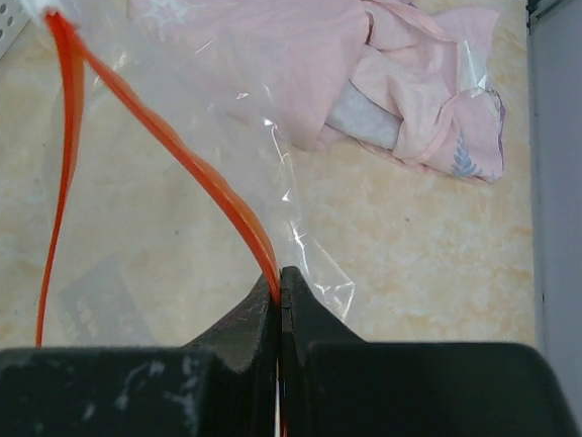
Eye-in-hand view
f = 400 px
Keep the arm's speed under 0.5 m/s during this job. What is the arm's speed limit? The arm must stay under 0.5 m/s.
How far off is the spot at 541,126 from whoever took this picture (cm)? 51.4 centimeters
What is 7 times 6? 42
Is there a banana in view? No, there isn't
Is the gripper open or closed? Closed, or nearly so
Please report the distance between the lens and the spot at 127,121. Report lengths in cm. 36.0 centimeters
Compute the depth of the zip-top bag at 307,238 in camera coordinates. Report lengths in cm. 38.7 centimeters
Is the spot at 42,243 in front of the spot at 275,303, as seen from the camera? no
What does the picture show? A black gripper is at a clear plastic bag with an orange edge, above a pale speckled surface with a folded pink cloth on it.
